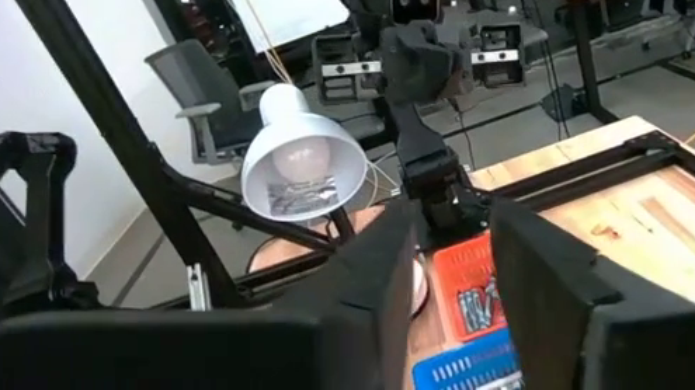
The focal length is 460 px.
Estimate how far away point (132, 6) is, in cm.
304.9
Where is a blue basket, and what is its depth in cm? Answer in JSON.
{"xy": [480, 362], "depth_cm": 44.8}
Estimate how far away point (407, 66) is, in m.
0.36
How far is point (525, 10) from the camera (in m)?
3.50
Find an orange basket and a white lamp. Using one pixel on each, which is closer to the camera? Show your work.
Orange basket: pixel (465, 264), depth ≈ 59.2 cm
White lamp: pixel (305, 159), depth ≈ 48.5 cm
Comparison: 48.5 < 59.2
Closer to the camera: white lamp
